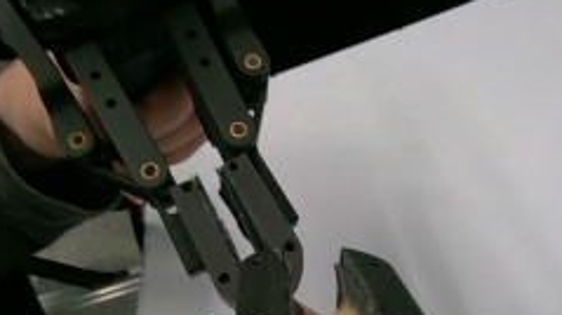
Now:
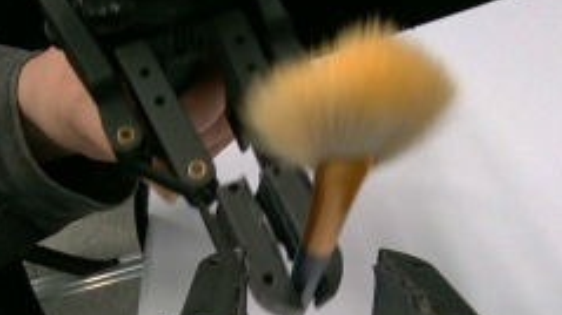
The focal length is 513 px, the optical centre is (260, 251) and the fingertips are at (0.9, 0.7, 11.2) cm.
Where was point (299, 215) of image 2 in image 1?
[257, 210]
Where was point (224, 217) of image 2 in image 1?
[180, 217]
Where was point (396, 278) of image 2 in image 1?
[350, 277]
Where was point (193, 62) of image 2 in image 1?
[155, 59]
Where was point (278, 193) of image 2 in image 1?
[235, 189]
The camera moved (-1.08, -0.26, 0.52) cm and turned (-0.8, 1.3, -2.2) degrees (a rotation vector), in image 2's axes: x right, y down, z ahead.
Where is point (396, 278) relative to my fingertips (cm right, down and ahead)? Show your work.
Match in image 1: (350, 277)
Lens distortion: small
Corrected for the turn = (350, 277) rotated by (0.8, -1.3, 2.2) degrees = (337, 273)
Shift in x = 337 - 396 = -59 px
Pixels from centre = 337 - 260 = 77 px
Depth = (focal length * move right - pixels from centre * move ahead) / shift = (513 * (-1.08) - 77 * 0.52) / (-59) = (-554.04 - 40.04) / (-59) = -594.08 / (-59) = 10.1 cm
Right of the camera = (x - centre x) * depth / focal length = (396 - 260) * 10.1 / 513 = 2.7 cm
Down from the camera = (y - centre y) * depth / focal length = (278 - 251) * 10.1 / 513 = 0.5 cm
From the fingertips = (right, down, depth) - fingertips = (2.7, 0.5, 10.1) - (0.9, 0.7, 11.2) = (1.8, -0.2, -1.1) cm
Between the fingers? yes
